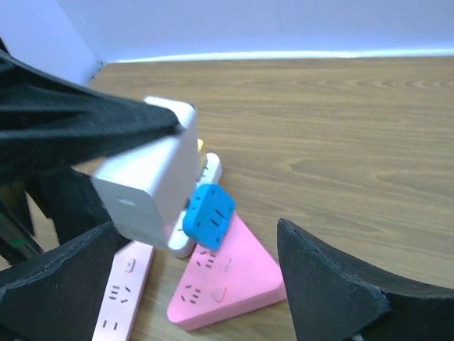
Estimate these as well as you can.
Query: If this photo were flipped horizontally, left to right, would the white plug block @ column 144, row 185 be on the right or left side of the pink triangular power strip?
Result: right
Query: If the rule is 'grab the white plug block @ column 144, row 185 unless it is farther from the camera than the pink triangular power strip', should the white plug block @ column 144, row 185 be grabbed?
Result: yes
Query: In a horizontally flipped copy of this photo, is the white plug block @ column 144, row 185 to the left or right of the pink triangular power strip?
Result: right
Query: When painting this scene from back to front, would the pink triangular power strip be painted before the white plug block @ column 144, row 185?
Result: yes
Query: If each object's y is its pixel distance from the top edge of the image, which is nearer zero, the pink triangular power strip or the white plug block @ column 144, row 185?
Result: the white plug block
